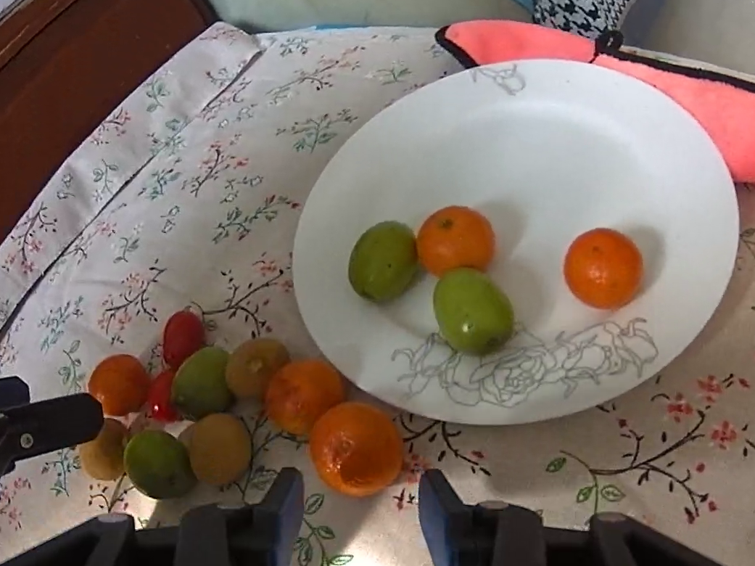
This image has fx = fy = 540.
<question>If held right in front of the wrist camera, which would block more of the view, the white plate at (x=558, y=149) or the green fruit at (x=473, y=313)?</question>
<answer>The white plate.</answer>
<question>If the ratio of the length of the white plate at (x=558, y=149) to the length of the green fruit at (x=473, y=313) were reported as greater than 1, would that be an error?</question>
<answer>No.</answer>
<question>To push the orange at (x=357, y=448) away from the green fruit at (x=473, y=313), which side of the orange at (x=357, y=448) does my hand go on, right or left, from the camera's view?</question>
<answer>Right.</answer>
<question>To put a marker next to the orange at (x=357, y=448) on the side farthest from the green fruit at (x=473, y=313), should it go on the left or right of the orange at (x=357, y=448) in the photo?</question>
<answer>Left.</answer>
